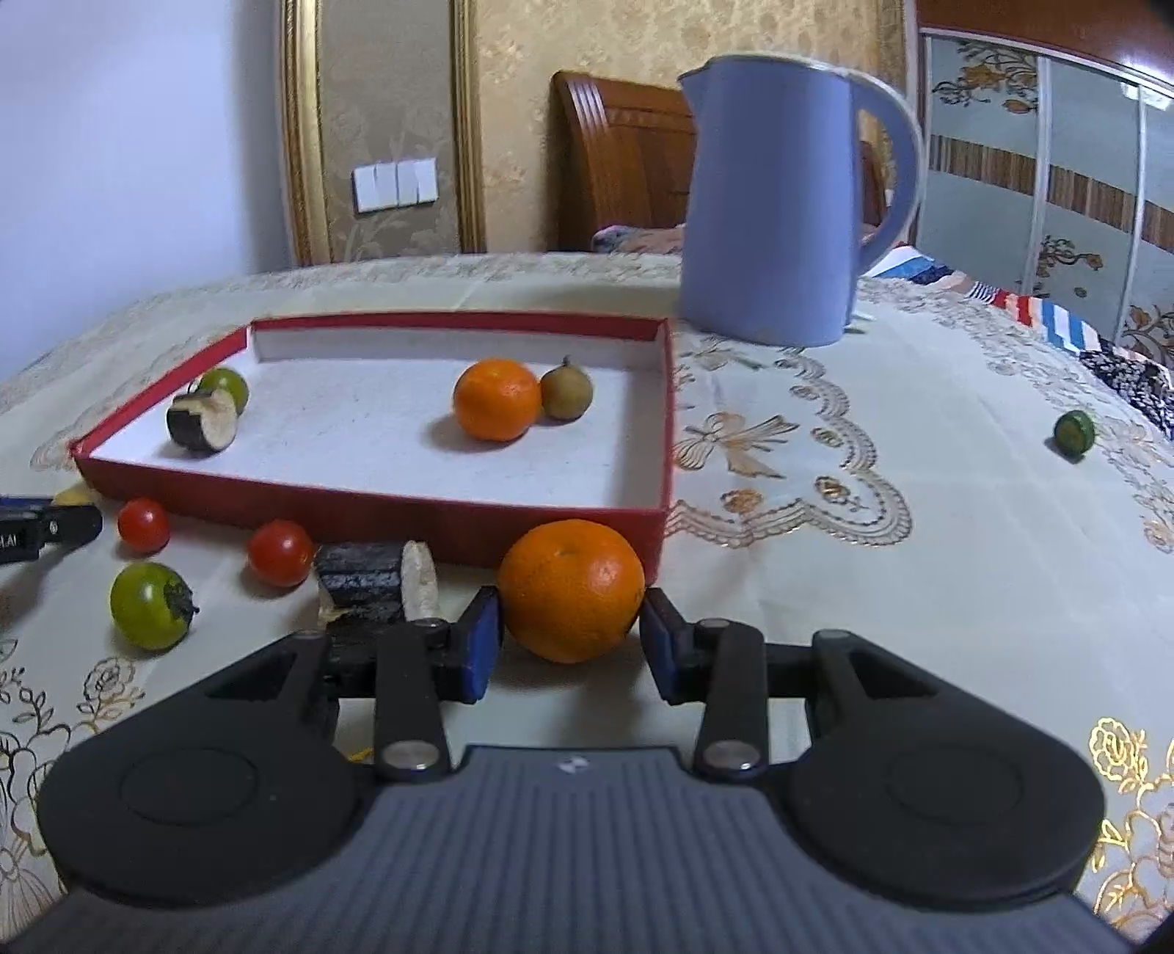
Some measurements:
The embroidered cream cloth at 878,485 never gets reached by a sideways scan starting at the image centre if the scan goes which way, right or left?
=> left
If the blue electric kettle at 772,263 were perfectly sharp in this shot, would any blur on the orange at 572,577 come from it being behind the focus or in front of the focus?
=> in front of the focus
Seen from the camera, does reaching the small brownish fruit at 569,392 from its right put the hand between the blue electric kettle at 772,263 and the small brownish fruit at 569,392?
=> yes
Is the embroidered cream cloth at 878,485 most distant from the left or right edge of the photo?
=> left
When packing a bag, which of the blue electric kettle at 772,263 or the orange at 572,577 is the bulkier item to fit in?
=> the blue electric kettle
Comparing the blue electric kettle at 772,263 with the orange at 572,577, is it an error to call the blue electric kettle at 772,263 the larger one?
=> no
